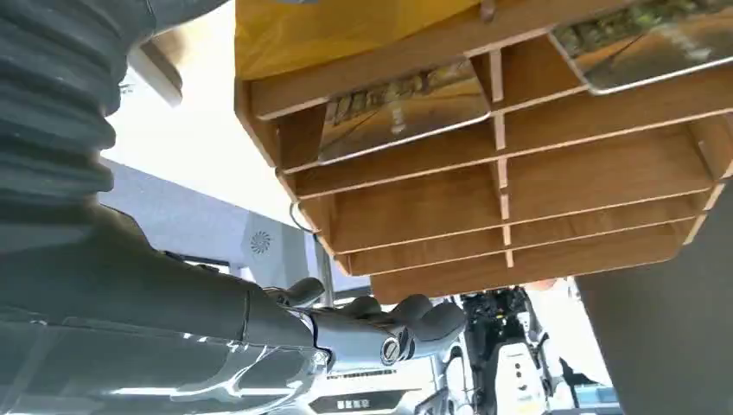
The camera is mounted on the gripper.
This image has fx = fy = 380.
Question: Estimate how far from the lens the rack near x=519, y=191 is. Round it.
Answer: The rack near x=519, y=191 sits about 20 centimetres away.

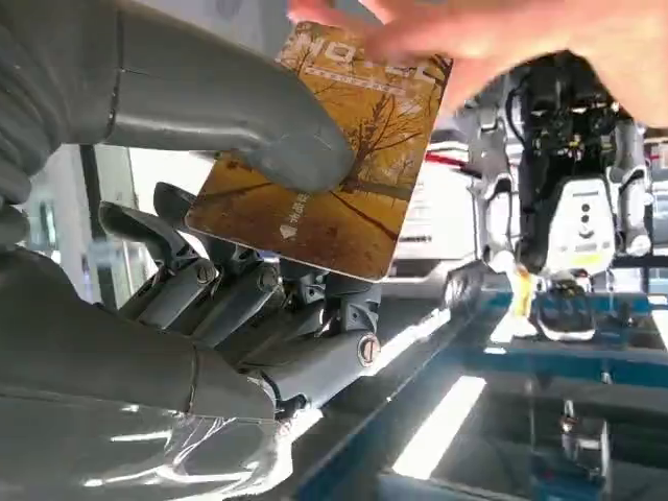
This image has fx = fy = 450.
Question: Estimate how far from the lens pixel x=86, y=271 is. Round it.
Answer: Pixel x=86, y=271 sits about 353 centimetres away.

